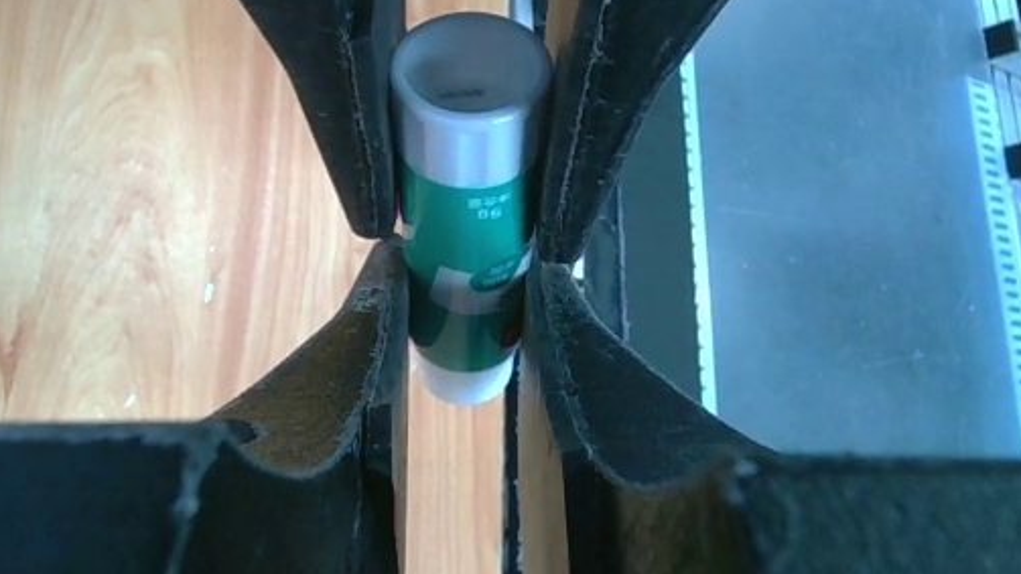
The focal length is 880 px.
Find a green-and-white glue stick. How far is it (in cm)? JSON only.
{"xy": [467, 61], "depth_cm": 10.4}
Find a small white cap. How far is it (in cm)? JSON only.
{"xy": [461, 388], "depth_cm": 14.6}
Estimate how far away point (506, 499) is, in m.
0.382
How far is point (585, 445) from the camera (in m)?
0.071
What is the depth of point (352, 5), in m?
0.087
